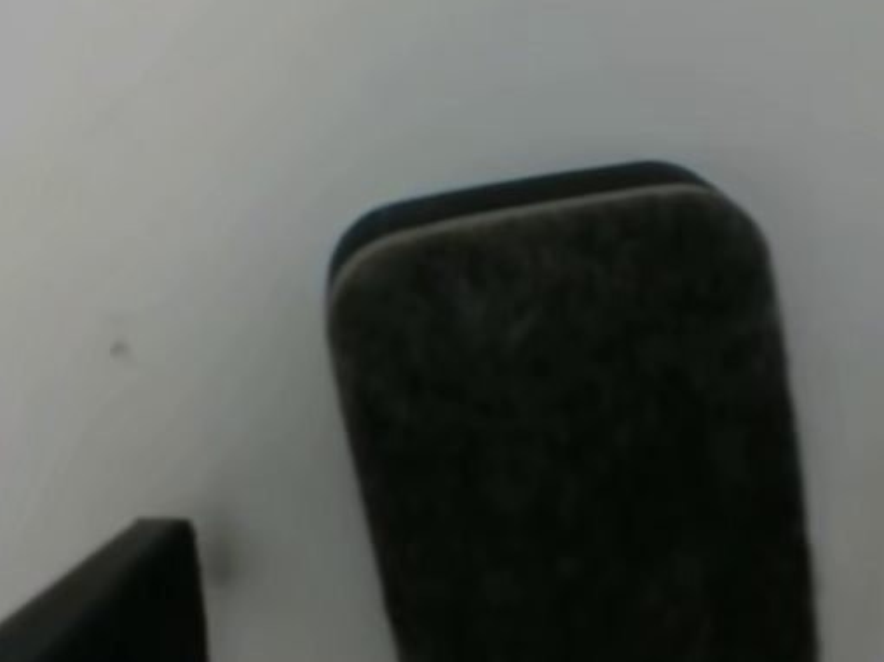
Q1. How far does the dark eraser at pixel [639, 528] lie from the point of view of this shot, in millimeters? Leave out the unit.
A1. 114

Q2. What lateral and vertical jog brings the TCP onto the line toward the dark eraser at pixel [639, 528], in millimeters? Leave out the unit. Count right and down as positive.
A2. (8, -7)

